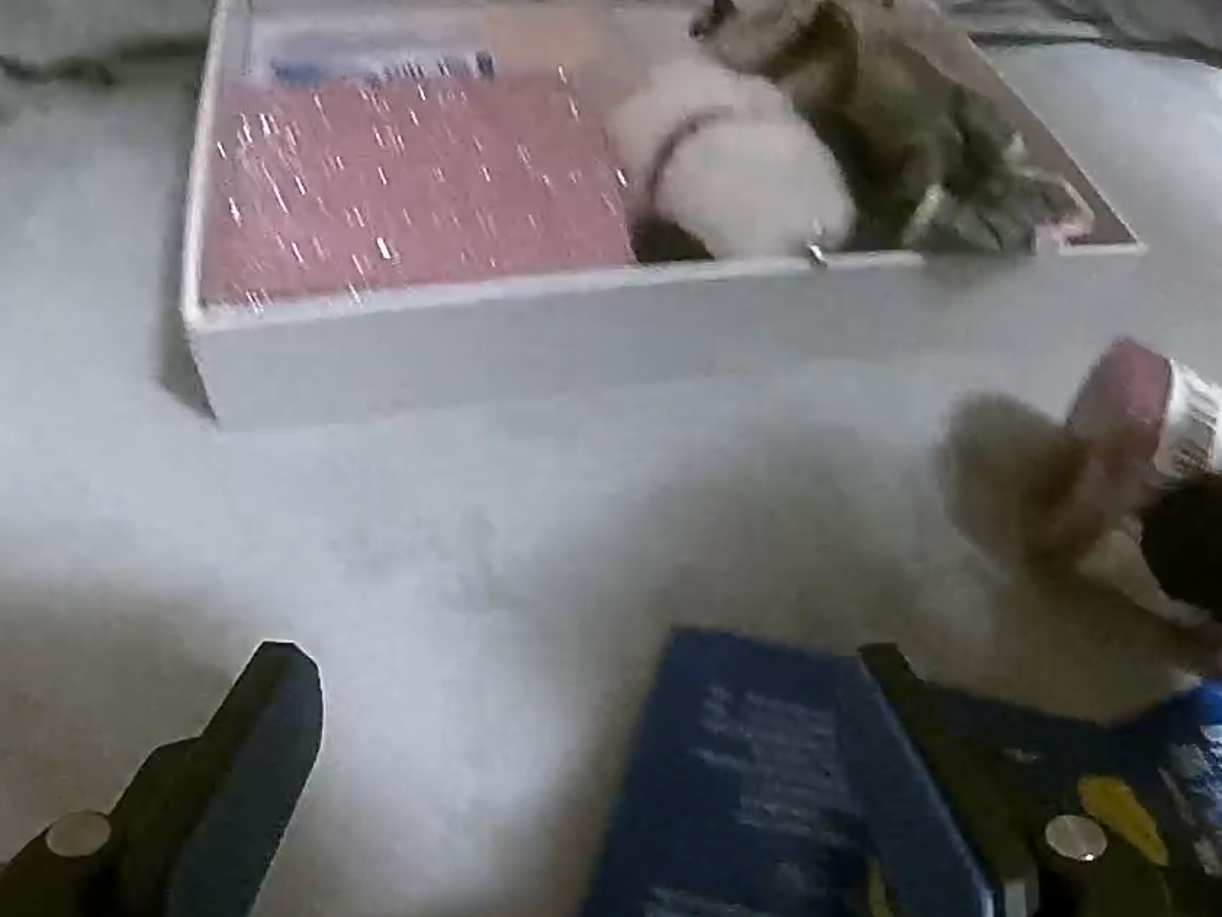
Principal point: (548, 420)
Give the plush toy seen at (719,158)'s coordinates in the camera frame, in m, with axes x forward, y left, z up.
0.201, -0.034, 0.062

